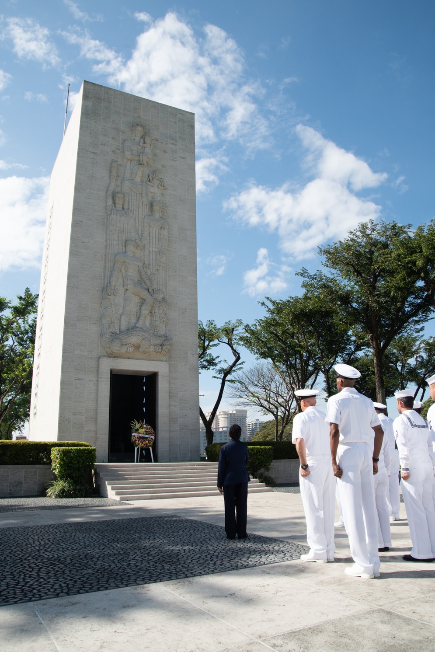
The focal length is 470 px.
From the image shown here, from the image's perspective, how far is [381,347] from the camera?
23800 mm

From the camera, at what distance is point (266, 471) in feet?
52.4

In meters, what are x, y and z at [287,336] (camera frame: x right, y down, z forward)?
(3.73, 0.54, 25.08)

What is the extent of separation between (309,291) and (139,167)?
10385 mm

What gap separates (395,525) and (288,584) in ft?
14.7

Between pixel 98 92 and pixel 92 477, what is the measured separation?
16132mm

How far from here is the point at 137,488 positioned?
12.9 metres

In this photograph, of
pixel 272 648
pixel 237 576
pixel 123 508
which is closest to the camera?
pixel 272 648

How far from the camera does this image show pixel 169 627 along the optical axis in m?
3.27

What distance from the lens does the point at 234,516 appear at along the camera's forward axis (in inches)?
254

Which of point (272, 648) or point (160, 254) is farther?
point (160, 254)

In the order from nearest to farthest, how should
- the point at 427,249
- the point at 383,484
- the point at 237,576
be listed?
the point at 237,576, the point at 383,484, the point at 427,249

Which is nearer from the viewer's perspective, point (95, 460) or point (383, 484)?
point (383, 484)

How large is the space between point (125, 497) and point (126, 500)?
7 cm

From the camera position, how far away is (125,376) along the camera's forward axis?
2059cm

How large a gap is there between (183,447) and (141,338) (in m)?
4.50

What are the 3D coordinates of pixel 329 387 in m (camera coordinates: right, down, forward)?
(6.37, 3.49, 26.48)

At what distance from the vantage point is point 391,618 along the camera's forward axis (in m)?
3.32

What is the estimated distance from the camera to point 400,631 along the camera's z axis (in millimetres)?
3104

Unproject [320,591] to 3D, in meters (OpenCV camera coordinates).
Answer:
(0.87, 2.24, 3.95)

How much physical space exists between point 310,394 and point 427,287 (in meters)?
15.9

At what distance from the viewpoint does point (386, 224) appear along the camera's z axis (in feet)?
70.5

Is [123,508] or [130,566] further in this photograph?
[123,508]
